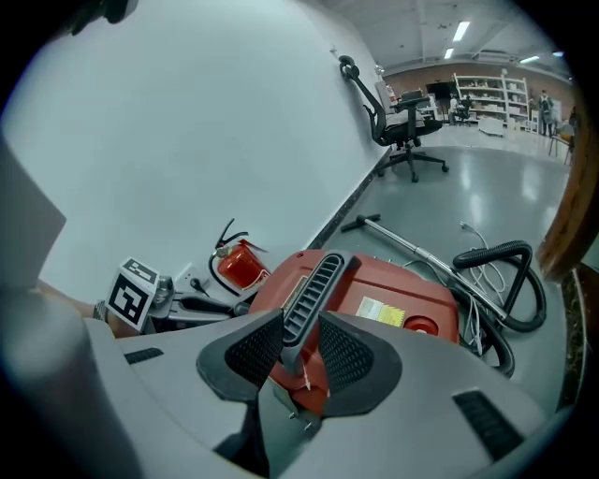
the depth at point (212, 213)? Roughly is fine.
18 in
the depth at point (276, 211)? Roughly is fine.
24 in
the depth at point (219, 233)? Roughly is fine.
19 in
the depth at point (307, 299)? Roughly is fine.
5 in
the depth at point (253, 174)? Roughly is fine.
20 in
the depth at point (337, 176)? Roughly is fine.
35 in
